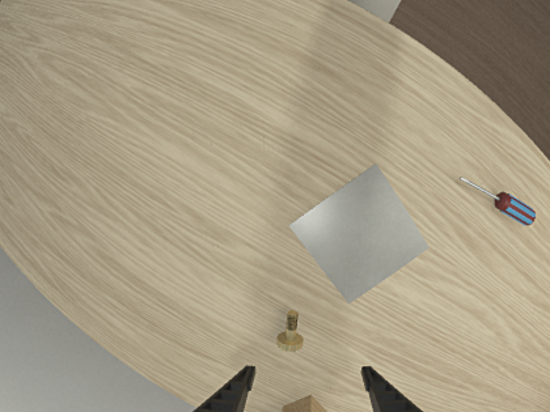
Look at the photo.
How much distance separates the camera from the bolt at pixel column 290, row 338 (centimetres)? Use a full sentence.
Relative to the camera, the bolt at pixel column 290, row 338 sits at a depth of 27.6 centimetres.

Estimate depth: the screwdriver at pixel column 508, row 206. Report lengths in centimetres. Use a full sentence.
From the look of it, the screwdriver at pixel column 508, row 206 is 23.0 centimetres from the camera.

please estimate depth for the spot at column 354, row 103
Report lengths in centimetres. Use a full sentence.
From the look of it, the spot at column 354, row 103 is 26.2 centimetres from the camera.

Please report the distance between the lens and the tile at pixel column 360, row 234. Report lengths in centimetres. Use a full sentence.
The camera is separated from the tile at pixel column 360, row 234 by 27.3 centimetres.

